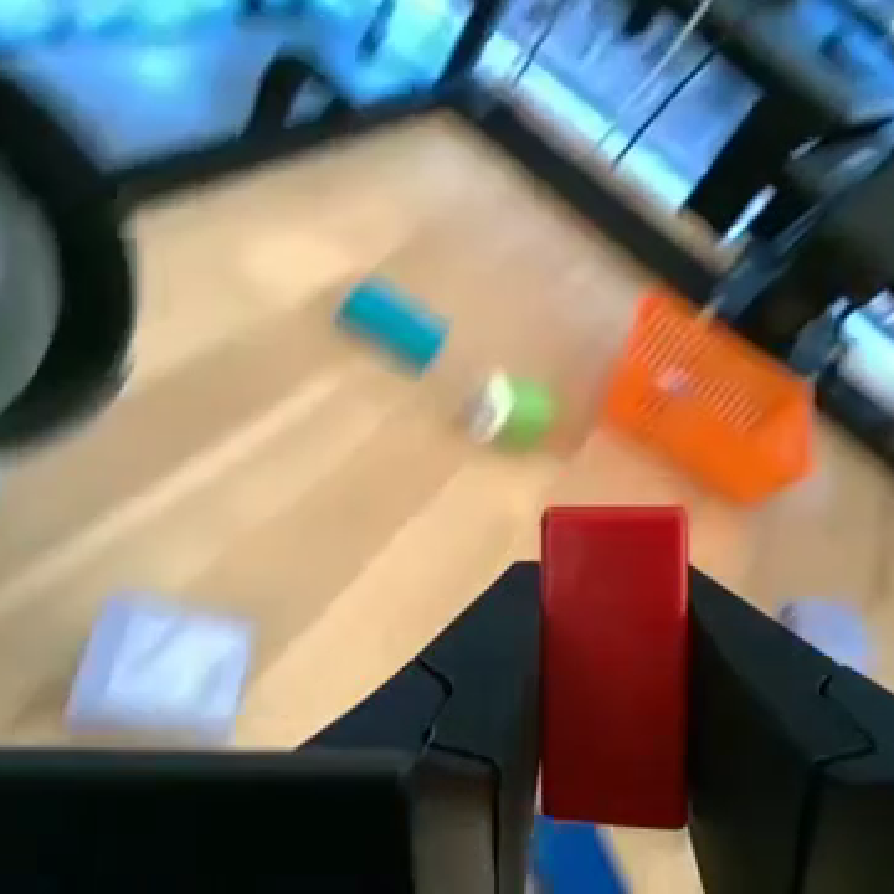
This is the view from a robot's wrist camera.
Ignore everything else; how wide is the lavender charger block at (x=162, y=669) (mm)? 57 millimetres
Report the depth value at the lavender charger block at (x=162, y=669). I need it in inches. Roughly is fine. 11 inches
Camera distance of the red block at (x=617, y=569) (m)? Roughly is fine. 0.09 metres
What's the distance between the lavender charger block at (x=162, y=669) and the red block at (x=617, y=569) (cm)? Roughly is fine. 26 centimetres
